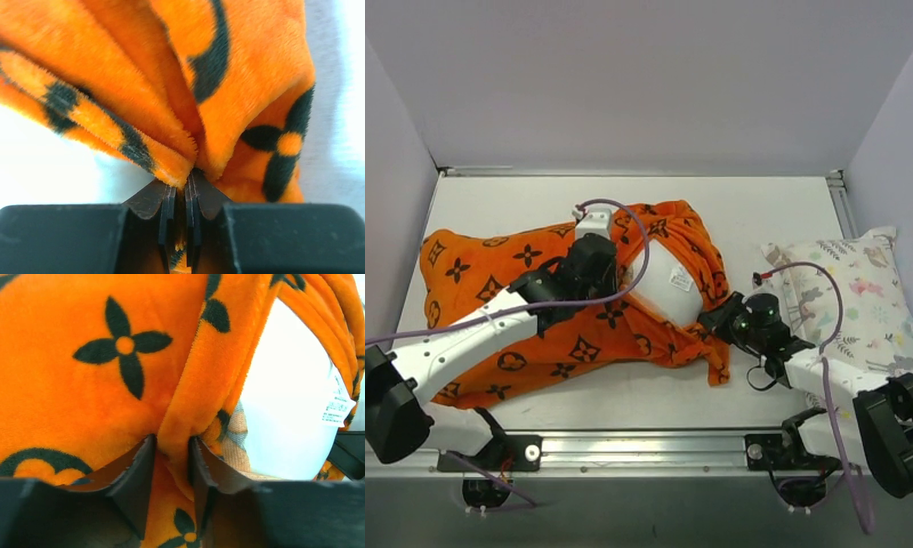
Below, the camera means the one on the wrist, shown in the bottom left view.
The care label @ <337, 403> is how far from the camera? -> 18.7 cm, roughly.
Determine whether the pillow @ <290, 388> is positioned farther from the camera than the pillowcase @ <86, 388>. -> Yes.
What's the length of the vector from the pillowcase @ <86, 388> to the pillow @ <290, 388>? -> Looks like 14.3 cm.
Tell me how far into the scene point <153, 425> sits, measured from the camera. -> It's about 15.0 cm away.
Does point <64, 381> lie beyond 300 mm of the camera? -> No.
